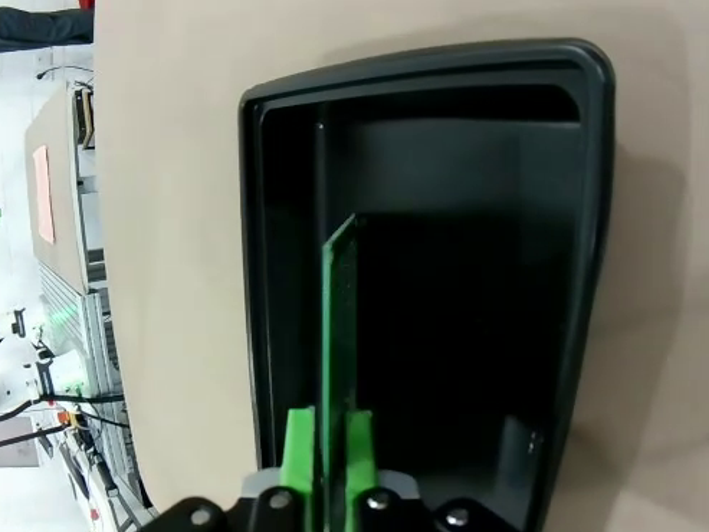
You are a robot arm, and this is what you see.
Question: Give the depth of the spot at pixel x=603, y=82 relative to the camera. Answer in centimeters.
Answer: ~8.5 centimeters.

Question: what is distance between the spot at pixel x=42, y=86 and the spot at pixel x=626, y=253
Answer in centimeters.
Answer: ~315.8 centimeters.

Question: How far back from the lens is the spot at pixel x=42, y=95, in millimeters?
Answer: ~2479 millimeters.

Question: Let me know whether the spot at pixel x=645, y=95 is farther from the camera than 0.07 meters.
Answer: Yep.

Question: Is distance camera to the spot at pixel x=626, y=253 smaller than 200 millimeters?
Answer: Yep.

